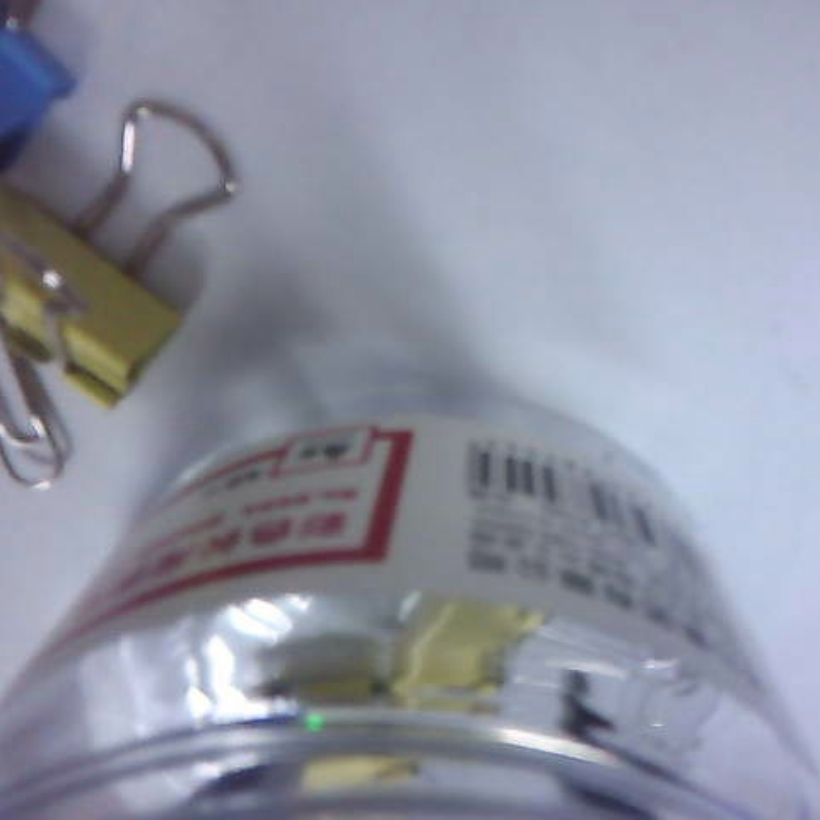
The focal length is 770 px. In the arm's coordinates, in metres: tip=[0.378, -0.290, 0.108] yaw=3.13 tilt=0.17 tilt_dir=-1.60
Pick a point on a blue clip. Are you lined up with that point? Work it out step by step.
Blue clip: pixel (2, 76)
Going straight down, the gripper lands at: (445, 602)
Offset right in the picture ~ -0.046 m
Offset up in the picture ~ 0.072 m
Picture right, in the arm's axes = (cos(yaw), sin(yaw)) = (cos(3.13), sin(3.13)) = (-1.000, 0.012)
Picture up, in the arm's axes = (-sin(yaw), cos(yaw)) = (-0.012, -1.000)
Move = offset right * picture right + offset up * picture up = -0.046 * (-1.000, 0.012) + 0.072 * (-0.012, -1.000) = (0.045, -0.073) m
Target = tip + move = (0.378, -0.290) + (0.045, -0.073) = (0.423, -0.363) m
Length of the move = sqrt(0.045**2 + (-0.073)**2) = 0.086 m
Lined up (within 0.02 m)? 0.086 >= 0.02, so no
